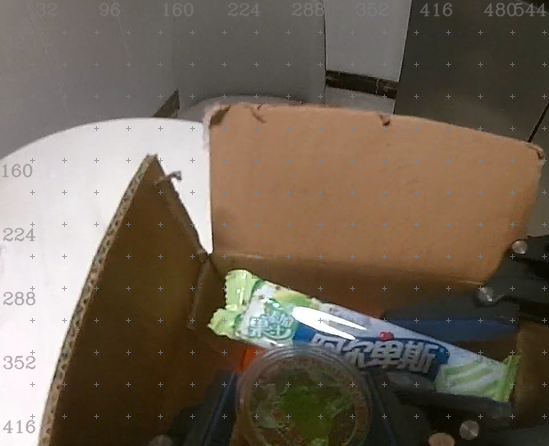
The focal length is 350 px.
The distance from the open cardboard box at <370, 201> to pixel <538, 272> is 0.082 m.
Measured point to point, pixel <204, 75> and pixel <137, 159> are 0.632 m apart.
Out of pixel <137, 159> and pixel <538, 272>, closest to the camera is pixel <538, 272>.
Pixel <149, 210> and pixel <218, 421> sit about 0.071 m from each other.
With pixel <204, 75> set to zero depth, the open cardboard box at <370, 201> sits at -0.775 m.
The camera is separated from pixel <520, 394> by 0.112 m.
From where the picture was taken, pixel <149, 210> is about 0.110 m away.
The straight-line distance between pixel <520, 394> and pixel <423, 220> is 0.094 m.
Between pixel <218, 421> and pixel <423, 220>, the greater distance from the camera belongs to pixel <423, 220>.
